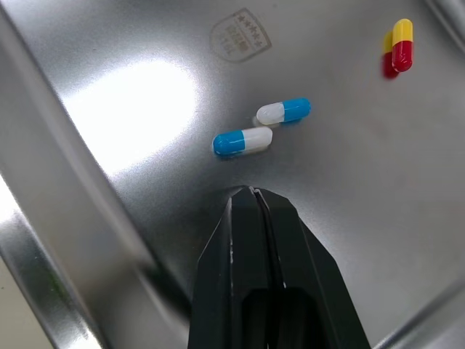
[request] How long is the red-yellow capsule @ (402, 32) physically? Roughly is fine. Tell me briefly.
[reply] The real-world length of the red-yellow capsule @ (402, 32) comes to approximately 1 inch.
